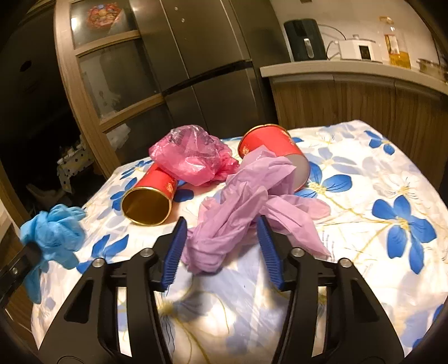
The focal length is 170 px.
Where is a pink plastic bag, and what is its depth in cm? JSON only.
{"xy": [193, 154], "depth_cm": 22.2}
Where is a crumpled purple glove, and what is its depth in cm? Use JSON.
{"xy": [238, 213], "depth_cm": 12.3}
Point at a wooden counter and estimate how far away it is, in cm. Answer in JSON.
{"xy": [350, 73], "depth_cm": 43.9}
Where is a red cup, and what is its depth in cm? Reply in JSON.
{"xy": [276, 146], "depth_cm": 16.9}
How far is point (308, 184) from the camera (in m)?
0.185
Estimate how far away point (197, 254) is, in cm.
12.0
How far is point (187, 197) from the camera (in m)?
0.234
